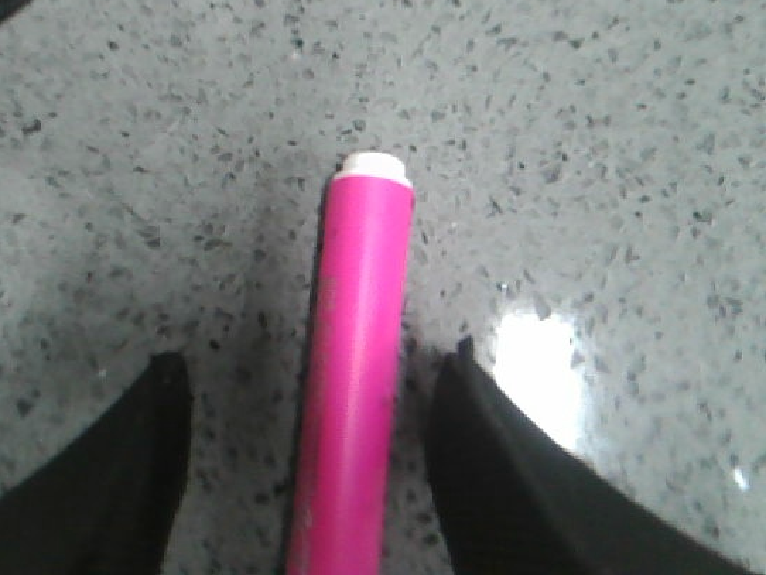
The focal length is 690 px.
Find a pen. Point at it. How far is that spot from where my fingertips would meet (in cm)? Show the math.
Where the fingertips would meet: at (312, 406), depth ~ 11.6 cm
Pen: at (356, 377), depth ~ 12.0 cm
Forward = object depth - fingertip depth = 12.0 - 11.6 = 0.4 cm
Right of the fingertips ~ 0.8 cm
Down from the fingertips ~ -0.4 cm
Distance = sqrt(forward**2 + right**2 + down**2) = sqrt(0.4**2 + 0.8**2 + (-0.4)**2) = 1.0 cm
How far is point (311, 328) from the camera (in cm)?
13.6
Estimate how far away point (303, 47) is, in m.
0.15
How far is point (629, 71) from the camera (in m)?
0.14
